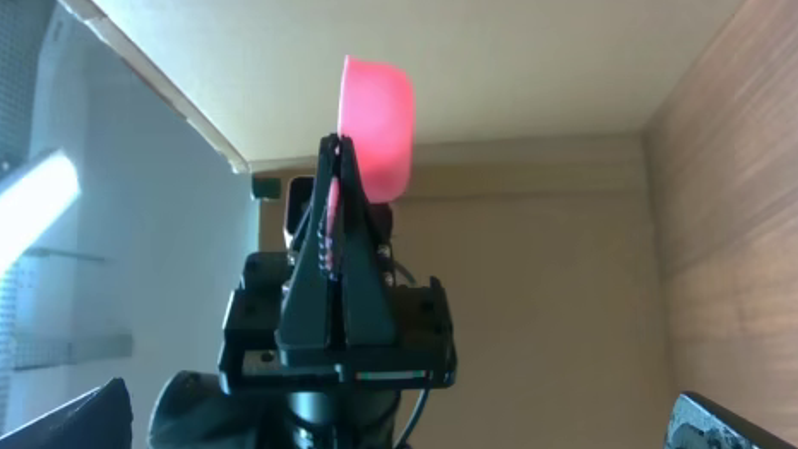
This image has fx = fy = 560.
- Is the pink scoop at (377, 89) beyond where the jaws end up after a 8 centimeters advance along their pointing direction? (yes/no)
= yes
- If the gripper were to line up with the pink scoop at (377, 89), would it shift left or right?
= left
